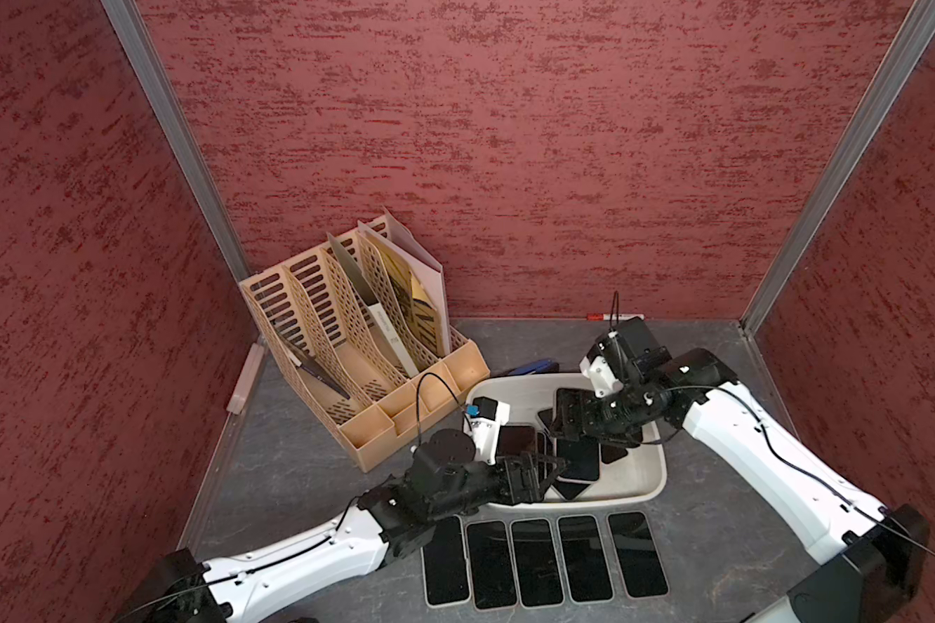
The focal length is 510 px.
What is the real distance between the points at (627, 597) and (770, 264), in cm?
79.2
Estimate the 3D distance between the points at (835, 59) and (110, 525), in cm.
134.8
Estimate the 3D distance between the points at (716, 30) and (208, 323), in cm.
104.6
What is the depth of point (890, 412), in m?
0.85
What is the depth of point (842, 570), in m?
0.42
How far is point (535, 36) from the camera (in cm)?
79.0
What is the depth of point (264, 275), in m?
0.93
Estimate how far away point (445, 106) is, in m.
0.88
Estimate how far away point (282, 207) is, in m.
1.04
